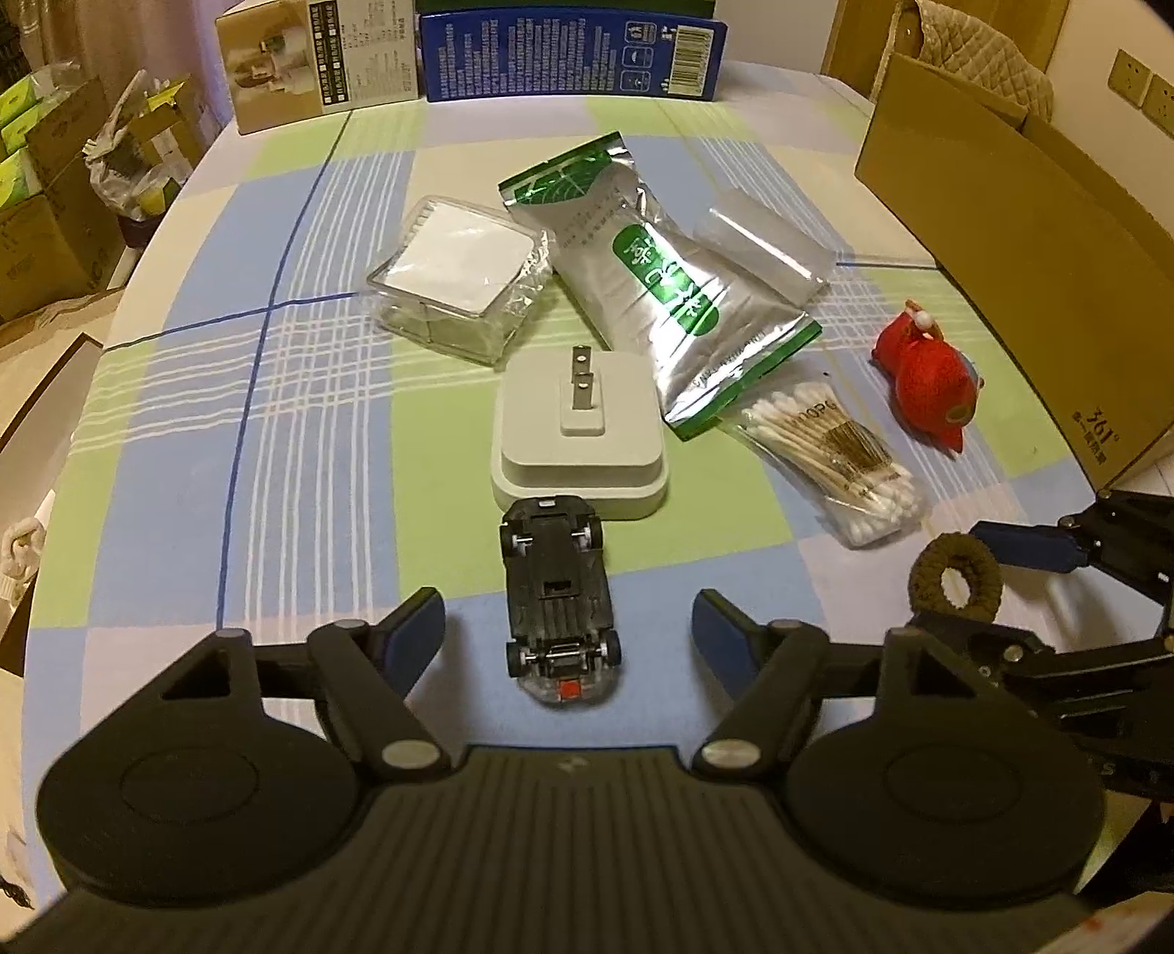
is the black toy car over 2 cm wide -> yes
Which object has the greater depth, the silver-green pouch or the white plug adapter? Reply in plain English. -> Farther: the silver-green pouch
What's the camera's distance to the black toy car? Give it in centimetres. Reply in plain English. -> 16.0 cm or so.
Compute the norm of the vector from the black toy car @ (562, 602) to the white plug adapter @ (580, 434). Give it in centimetres. Reply in plain English. -> Close to 5.8 cm.
